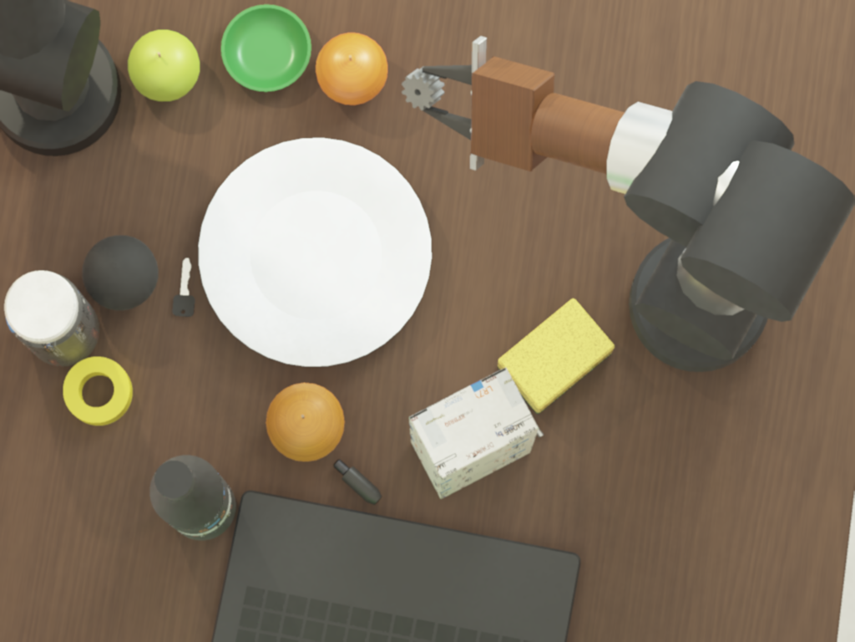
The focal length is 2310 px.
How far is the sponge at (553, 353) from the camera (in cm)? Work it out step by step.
True size ≈ 5.8 cm
Opposite edges: (534, 330), (576, 381)
Apparent size = √((576 - 534)² + (381 - 330)²) = 66 px
Depth = focal length × true size / apparent size = 2310 × 5.8 / 66 = 203.0 cm
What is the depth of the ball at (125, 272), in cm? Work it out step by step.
True size ≈ 6.6 cm
Opposite edges: (82, 272), (158, 272)
Apparent size = 158 - 82 = 76 px
Depth = focal length × true size / apparent size = 2310 × 6.6 / 76 = 200.6 cm
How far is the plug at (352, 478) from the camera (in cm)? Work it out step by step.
True size ≈ 5.1 cm
Opposite edges: (335, 462), (377, 500)
Apparent size = √((377 - 335)² + (500 - 462)²) = 57 px
Depth = focal length × true size / apparent size = 2310 × 5.1 / 57 = 206.7 cm
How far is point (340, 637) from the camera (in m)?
2.02
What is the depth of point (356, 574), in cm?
203.3
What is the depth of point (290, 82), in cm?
210.3
